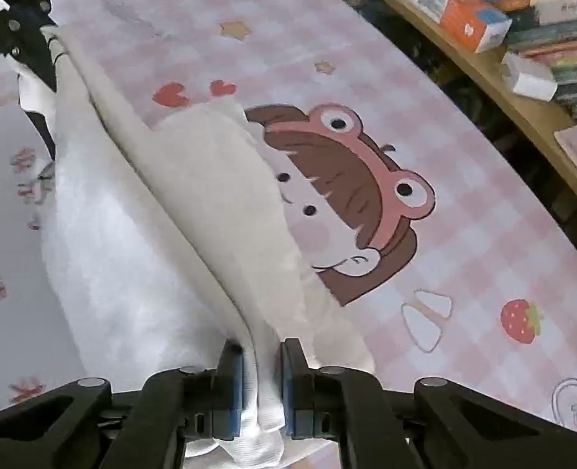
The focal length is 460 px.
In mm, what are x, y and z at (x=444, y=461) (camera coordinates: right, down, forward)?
(26, 37, 68)

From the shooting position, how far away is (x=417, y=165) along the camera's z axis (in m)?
0.406

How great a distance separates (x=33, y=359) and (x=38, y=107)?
0.168 metres

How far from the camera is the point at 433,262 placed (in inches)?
14.01

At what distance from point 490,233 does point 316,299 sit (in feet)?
0.570

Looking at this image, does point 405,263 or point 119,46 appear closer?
point 405,263

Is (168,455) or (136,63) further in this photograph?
(136,63)

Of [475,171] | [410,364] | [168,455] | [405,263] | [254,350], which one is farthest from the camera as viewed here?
[475,171]

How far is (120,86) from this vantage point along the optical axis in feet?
1.357

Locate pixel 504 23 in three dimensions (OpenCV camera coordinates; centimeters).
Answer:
(23.7, -22.8, 42.9)

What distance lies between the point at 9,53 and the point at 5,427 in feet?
0.661

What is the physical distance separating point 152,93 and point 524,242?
1.205 feet

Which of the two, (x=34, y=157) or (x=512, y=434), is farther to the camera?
(x=34, y=157)

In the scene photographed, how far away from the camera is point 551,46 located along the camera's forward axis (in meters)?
0.408

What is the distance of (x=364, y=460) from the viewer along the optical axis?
0.062 meters

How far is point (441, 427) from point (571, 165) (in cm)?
41.1

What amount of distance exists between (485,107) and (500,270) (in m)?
0.265

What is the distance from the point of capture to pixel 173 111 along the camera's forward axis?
0.402 metres

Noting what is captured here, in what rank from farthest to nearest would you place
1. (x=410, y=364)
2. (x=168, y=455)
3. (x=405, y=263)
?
(x=405, y=263)
(x=410, y=364)
(x=168, y=455)

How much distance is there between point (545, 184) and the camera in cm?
50.4

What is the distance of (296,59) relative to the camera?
0.461 metres

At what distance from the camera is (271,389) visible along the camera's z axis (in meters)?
0.130

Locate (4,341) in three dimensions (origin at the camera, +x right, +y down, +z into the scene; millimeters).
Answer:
(-198, 76, 277)
